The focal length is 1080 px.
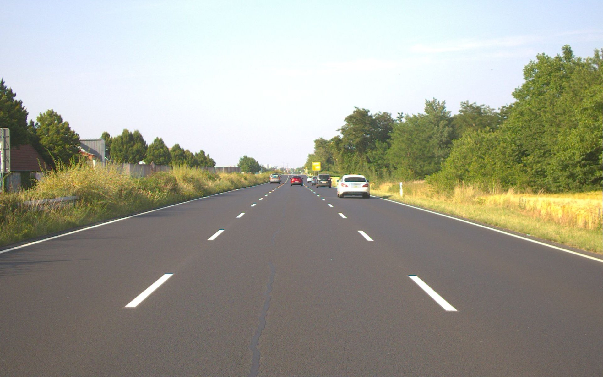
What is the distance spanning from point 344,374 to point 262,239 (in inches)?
619

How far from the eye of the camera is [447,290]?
44.7ft

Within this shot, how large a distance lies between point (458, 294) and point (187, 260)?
5906mm

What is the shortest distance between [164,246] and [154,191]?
23.2 m

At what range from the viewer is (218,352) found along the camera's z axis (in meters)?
8.94

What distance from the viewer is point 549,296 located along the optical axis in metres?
13.1

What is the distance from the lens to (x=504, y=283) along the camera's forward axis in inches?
585

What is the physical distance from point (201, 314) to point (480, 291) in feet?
13.6

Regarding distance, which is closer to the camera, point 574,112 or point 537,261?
point 537,261

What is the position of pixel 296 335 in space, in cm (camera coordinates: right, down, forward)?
(-3, 138, 993)

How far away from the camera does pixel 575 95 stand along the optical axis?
7023 centimetres

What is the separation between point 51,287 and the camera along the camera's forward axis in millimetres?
13745

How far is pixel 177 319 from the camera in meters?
10.9

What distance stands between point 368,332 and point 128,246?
39.0 feet

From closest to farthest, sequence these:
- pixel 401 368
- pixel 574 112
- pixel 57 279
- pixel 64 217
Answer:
1. pixel 401 368
2. pixel 57 279
3. pixel 64 217
4. pixel 574 112

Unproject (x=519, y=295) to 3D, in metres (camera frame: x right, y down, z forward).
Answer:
(2.75, 1.37, 13.45)

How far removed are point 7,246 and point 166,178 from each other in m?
32.5

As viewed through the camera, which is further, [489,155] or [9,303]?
[489,155]

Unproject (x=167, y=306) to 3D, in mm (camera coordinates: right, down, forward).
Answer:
(-1475, 1344, 11987)

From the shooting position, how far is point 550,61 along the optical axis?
258 feet

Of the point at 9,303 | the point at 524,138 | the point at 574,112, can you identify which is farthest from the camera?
the point at 524,138

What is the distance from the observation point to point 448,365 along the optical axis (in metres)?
8.42

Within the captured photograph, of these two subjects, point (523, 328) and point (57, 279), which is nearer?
point (523, 328)
